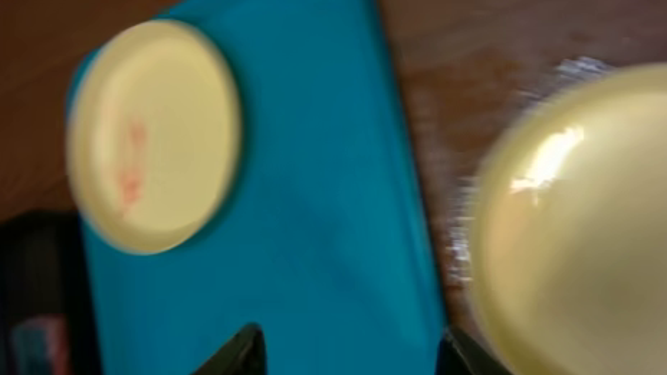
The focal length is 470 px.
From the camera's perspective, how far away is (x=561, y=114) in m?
0.242

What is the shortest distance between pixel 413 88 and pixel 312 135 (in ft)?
0.249

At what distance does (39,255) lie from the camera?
46.3 cm

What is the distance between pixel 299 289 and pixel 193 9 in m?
0.234

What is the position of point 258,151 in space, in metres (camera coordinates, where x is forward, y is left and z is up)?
(0.343, 0.055, 0.026)

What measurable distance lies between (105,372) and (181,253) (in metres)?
0.141

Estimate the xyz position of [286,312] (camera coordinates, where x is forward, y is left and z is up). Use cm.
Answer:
(33.3, 3.3, -8.8)

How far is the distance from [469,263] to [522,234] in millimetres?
33

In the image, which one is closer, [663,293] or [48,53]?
[663,293]

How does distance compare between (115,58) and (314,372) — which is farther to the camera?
(115,58)

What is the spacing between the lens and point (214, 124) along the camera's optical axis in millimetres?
357

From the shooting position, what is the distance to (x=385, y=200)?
29.6 centimetres

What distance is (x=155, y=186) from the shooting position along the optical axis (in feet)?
1.280

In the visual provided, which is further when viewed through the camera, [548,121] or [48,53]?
[48,53]

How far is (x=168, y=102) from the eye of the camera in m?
0.381

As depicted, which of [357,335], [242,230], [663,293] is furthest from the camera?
[242,230]

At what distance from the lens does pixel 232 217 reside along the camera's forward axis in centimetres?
35.5

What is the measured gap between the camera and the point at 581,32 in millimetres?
245

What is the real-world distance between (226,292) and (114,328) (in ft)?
0.429

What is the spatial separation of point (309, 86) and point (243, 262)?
0.452ft

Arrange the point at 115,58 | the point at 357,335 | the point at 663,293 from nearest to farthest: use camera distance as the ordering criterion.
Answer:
the point at 663,293
the point at 357,335
the point at 115,58

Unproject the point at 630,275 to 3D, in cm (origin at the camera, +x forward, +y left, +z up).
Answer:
(23.5, -15.3, -4.5)

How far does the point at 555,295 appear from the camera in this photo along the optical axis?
25.1 cm
